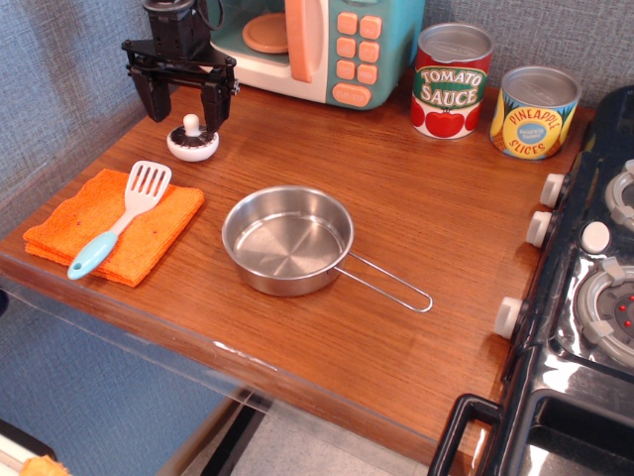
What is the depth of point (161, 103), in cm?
54.0
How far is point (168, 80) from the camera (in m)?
0.512
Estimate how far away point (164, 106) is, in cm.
54.6
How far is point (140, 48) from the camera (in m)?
0.501
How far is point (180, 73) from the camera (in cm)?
50.6
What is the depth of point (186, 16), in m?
0.469
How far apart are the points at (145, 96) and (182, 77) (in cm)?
4.1
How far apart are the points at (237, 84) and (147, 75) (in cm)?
7.8
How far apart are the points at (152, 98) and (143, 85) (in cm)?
1.4
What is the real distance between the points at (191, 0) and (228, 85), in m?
0.070
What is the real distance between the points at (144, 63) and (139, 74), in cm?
1.1
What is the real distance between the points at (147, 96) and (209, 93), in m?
0.064
